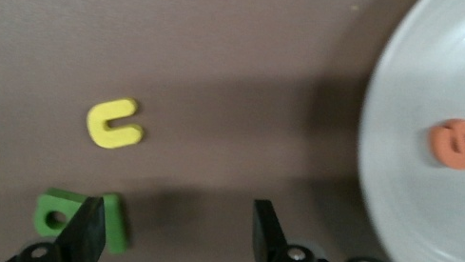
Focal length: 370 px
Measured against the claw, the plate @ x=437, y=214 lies right.
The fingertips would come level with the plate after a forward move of 2.7 centimetres.
